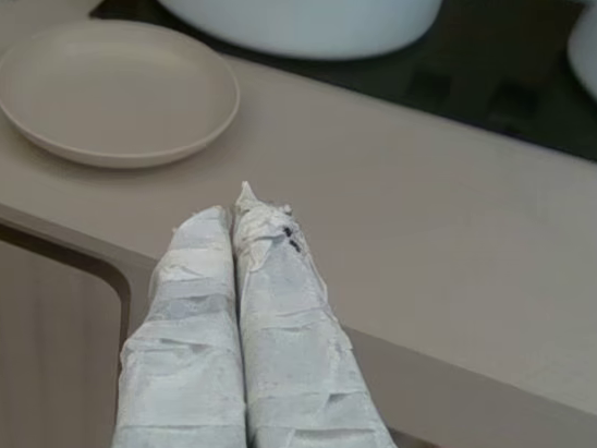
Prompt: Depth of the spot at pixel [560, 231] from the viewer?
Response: Approximately 57.0 cm.

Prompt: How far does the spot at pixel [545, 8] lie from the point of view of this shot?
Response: That's 84.1 cm.

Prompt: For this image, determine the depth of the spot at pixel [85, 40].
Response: Looks like 62.0 cm.

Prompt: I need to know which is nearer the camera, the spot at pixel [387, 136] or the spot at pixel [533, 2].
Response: The spot at pixel [387, 136] is in front.

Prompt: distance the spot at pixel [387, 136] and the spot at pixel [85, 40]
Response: Approximately 28.0 cm.

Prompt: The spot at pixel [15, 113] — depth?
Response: 52.4 cm from the camera.

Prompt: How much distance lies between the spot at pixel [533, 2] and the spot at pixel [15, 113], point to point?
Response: Estimated: 59.4 cm.

